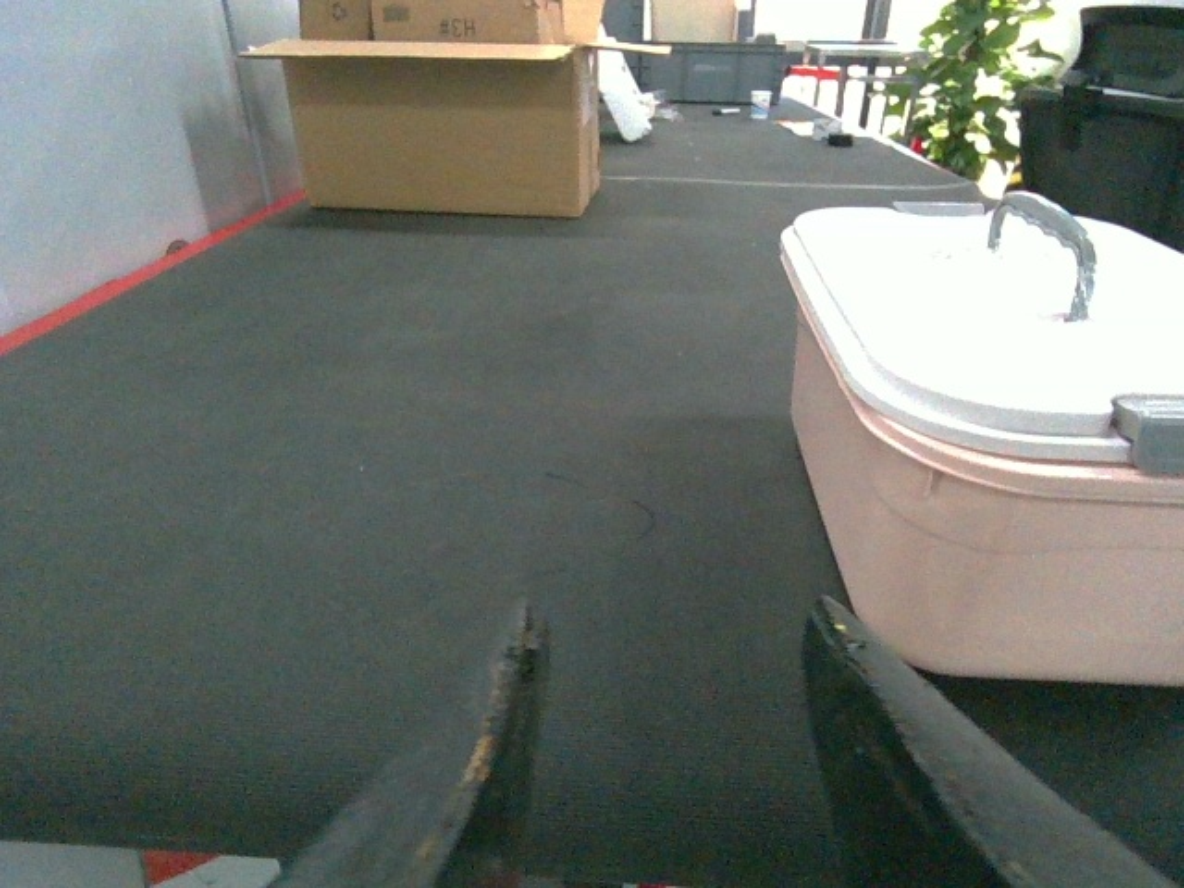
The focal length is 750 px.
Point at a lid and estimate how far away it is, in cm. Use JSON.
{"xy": [948, 370], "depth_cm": 29.6}
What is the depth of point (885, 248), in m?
0.454
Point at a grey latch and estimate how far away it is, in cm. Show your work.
Position in the image: (1149, 420)
Edges: (1148, 396), (1148, 472)
Size in pixels = 472 - 396 = 76 px
Actual size: about 2.8 cm
Distance from the camera = focal length * actual size / size in pixels = 750 * 2.8 / 76 = 27.6 cm
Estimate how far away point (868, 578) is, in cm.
35.7
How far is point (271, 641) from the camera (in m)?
0.392
